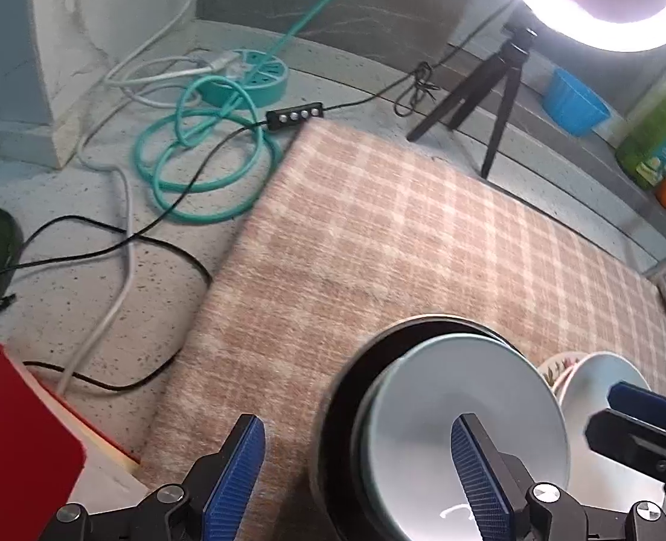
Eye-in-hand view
What's the length of the vector from pixel column 113, row 353 to pixel column 254, row 455 (centimetres)? Leave out the unit. 18.2
i need the depth for pixel column 381, row 21
(in centimetres) Leave out the unit. 41.3
distance camera pixel column 442, row 499
(in centimetres) Leave out the unit. 12.6
Is the gap between the camera and pixel column 186, row 291 smaller than 38 centimetres? yes
